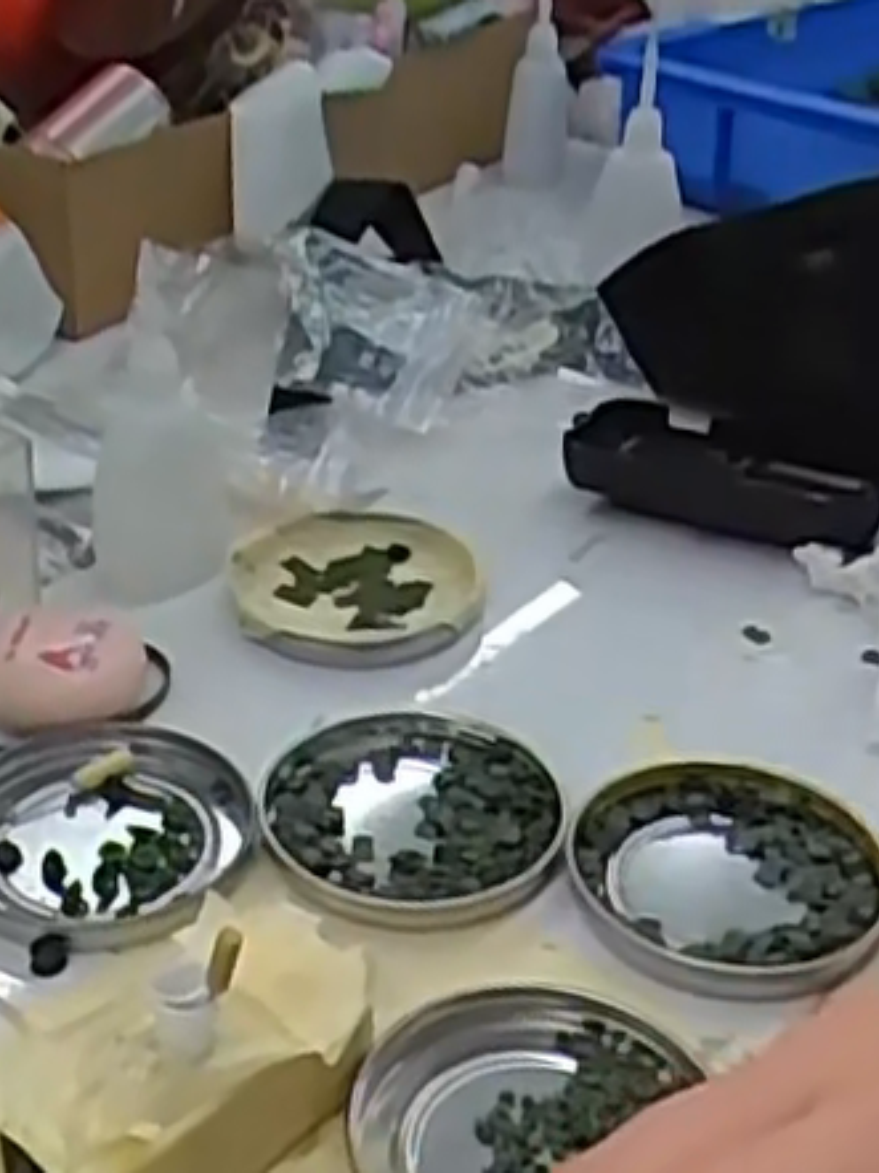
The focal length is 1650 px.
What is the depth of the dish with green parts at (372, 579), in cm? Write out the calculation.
Edge pixels: (229, 589), (485, 589)
Real size ≈ 8.2 cm
Size in the image = 485 − 229 = 256 px
Depth = focal length × real size / size in the image = 1650 × 8.2 / 256 = 52.9 cm
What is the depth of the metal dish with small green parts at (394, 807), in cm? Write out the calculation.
Edge pixels: (260, 818), (565, 818)
Real size ≈ 8.1 cm
Size in the image = 565 − 260 = 305 px
Depth = focal length × real size / size in the image = 1650 × 8.1 / 305 = 43.8 cm
